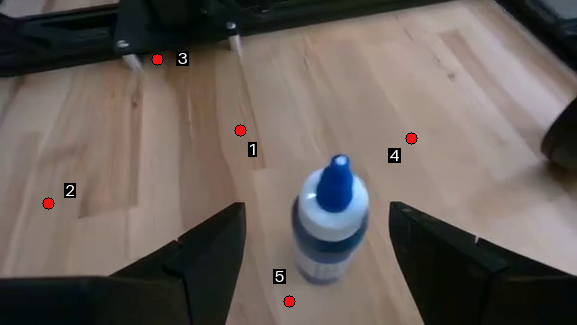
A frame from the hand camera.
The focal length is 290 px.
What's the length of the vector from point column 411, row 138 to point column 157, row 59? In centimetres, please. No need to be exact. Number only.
27
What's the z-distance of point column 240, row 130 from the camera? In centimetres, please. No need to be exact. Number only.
26
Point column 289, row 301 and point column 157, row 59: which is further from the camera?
point column 157, row 59
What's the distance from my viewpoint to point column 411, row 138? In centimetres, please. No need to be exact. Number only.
25
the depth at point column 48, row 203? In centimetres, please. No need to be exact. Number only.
22
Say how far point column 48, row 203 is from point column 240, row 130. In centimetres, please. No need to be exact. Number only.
16
